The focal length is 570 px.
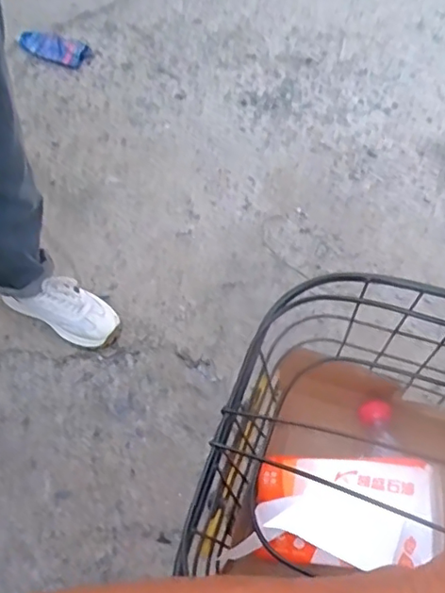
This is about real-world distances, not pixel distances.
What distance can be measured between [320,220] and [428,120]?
17.66 inches

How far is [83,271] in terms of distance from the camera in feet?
4.20

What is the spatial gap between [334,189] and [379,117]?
278mm

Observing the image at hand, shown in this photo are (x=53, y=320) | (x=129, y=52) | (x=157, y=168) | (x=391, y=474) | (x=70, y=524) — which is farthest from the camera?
(x=129, y=52)

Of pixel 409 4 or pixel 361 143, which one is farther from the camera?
pixel 409 4

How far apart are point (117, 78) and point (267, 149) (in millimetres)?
483

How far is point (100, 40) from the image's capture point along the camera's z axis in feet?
5.41

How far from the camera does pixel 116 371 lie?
1166 millimetres

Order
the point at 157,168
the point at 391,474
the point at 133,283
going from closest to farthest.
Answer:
the point at 391,474 < the point at 133,283 < the point at 157,168

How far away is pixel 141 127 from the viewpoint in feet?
4.85

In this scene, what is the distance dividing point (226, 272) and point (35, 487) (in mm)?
570

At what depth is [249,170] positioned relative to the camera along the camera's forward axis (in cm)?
141.1

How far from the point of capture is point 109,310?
1.21 m

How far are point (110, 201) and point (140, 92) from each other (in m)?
0.36

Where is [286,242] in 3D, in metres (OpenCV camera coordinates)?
(0.148, -0.125, 1.320)

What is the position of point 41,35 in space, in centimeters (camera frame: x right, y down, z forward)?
(-51.0, -73.6, 162.6)

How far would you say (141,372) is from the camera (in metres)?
1.18

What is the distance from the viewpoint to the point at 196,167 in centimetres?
142.8

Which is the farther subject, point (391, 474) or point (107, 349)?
point (107, 349)

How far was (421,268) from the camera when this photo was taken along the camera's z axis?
1313 millimetres

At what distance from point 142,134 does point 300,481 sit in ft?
3.79

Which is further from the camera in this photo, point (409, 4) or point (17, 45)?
point (409, 4)

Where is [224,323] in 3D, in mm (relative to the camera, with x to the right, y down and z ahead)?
(6, 59, 1230)
